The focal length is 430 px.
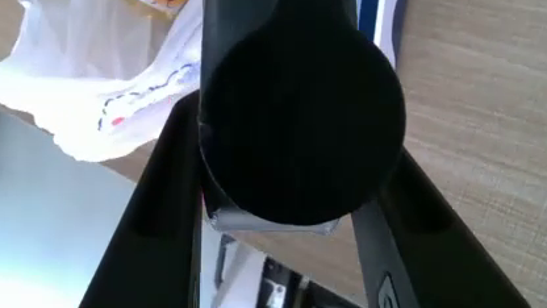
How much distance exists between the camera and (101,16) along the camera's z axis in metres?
0.412

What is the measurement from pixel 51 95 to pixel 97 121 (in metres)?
0.039

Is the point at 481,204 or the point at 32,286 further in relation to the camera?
the point at 32,286

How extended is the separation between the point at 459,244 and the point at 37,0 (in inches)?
16.87

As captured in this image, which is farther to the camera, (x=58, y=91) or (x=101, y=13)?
(x=101, y=13)

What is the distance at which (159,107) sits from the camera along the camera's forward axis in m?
0.336

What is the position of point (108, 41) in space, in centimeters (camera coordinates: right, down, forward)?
(-16.7, -11.4, 41.6)

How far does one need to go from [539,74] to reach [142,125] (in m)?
0.280

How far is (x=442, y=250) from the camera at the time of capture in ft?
0.267

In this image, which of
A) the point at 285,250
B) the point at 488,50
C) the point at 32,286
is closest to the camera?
the point at 488,50

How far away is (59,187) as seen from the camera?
5.192 ft

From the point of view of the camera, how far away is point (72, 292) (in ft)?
5.151

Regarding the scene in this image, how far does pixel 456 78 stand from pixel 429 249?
24.4 centimetres

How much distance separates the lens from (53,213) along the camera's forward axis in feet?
5.261

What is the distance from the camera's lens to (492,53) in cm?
28.7

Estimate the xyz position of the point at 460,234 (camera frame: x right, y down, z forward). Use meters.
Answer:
(0.035, 0.015, 0.085)

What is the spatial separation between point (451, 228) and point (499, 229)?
0.234 m

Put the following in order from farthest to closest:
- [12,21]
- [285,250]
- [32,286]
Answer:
[32,286] > [12,21] > [285,250]

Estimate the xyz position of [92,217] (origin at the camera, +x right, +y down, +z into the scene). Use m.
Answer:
(-0.655, 0.232, 1.511)

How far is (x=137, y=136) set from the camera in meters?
0.350

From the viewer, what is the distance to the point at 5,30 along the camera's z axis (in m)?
0.525

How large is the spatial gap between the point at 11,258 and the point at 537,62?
6.564ft

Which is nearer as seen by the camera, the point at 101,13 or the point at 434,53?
the point at 434,53
